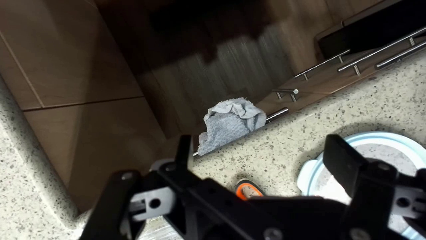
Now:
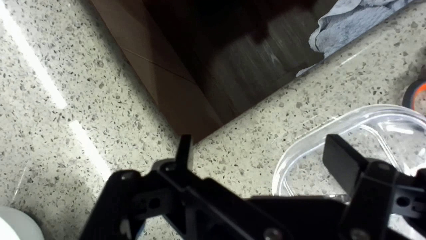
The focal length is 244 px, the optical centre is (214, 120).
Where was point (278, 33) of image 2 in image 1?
[226, 57]
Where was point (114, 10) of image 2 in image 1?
[50, 55]
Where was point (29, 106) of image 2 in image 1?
out of view
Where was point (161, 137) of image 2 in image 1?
[57, 209]
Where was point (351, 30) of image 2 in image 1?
[218, 132]
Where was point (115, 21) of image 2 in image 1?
[47, 71]
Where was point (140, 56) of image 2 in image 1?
[68, 104]
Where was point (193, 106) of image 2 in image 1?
[124, 134]
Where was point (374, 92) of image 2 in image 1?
hidden
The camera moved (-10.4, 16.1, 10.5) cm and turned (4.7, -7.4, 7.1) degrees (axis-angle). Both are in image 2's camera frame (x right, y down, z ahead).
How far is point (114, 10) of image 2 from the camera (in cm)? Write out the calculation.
Same point in image 1: (50, 55)
Lens distortion: small
With the camera's turn undone = (50, 55) rotated by (-4.7, 7.4, -7.1) degrees = (89, 97)
Disparity in y = 97 - 10 = 87 px
Pixels from centre = 97 - 120 = -23 px
Depth = (focal length · move down - pixels from centre · move ahead) / disparity = (244 · 16.1 - (-23) · 10.5) / 87 = (3928.4 - (-241.5)) / 87 = 4169.9 / 87 = 47.9 cm
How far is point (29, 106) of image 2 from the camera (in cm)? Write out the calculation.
Same point in image 1: out of view, so can't triangulate
Depth by eye ≈ 26.8 cm
